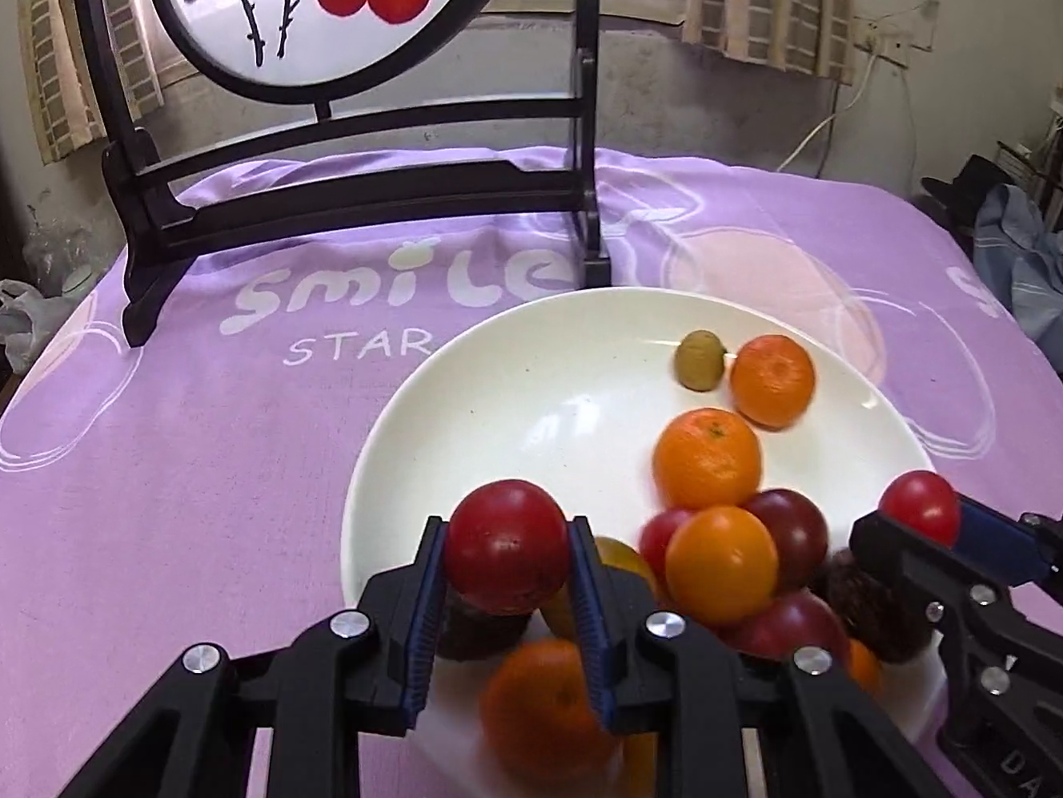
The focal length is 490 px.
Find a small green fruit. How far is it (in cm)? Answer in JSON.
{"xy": [701, 360], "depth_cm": 22.6}
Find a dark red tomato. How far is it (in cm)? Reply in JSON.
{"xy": [507, 545], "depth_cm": 10.4}
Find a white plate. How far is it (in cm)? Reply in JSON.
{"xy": [514, 396], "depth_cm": 22.9}
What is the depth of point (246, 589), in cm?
17.7
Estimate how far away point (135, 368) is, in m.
0.28
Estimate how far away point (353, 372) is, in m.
0.25
